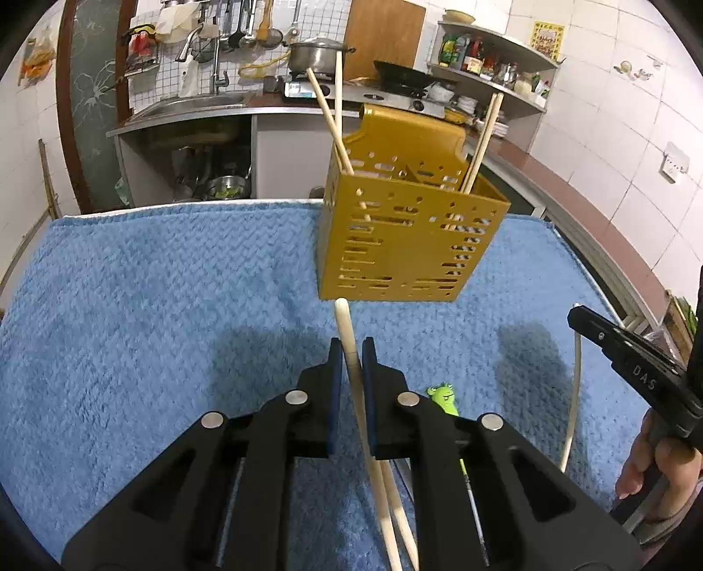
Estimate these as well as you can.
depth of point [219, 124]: 838 millimetres
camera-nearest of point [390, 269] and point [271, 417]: Point [271, 417]
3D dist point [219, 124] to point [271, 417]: 1116 millimetres
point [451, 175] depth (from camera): 257 millimetres
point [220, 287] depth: 242 millimetres
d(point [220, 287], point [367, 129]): 201 millimetres
